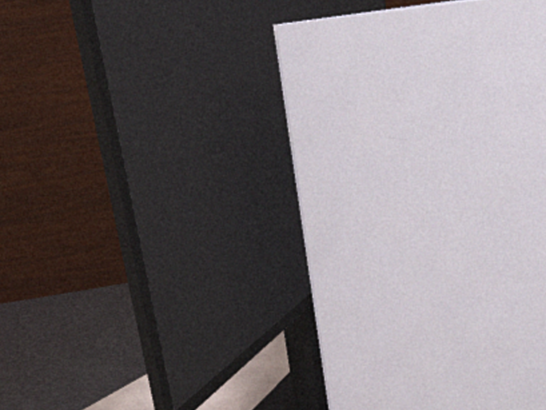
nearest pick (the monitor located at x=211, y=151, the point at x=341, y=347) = The point at x=341, y=347.
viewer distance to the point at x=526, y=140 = 30.9 centimeters.
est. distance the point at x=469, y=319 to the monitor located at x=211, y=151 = 28.2 centimeters.
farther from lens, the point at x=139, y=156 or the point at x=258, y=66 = The point at x=258, y=66.
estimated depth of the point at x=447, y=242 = 34.9 centimeters.
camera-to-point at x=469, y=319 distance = 35.1 centimeters.
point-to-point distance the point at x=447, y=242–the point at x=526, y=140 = 6.1 centimeters.
